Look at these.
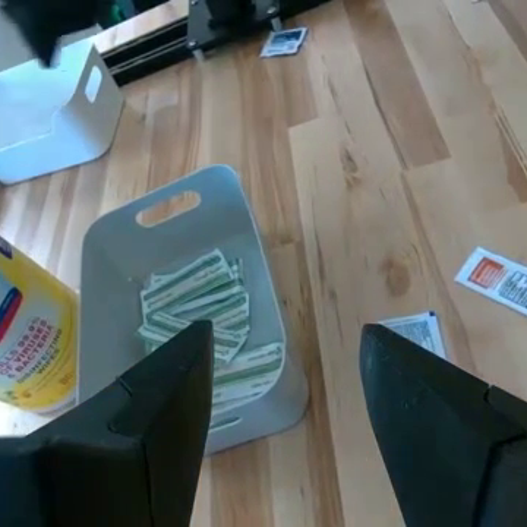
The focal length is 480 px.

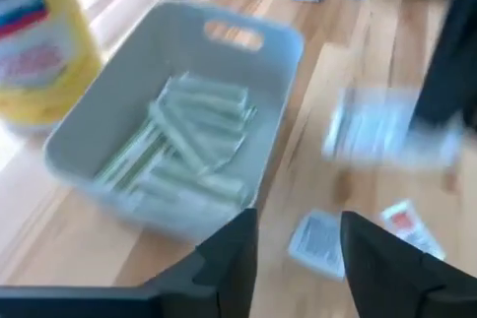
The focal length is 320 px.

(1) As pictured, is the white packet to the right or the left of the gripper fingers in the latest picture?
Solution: Right.
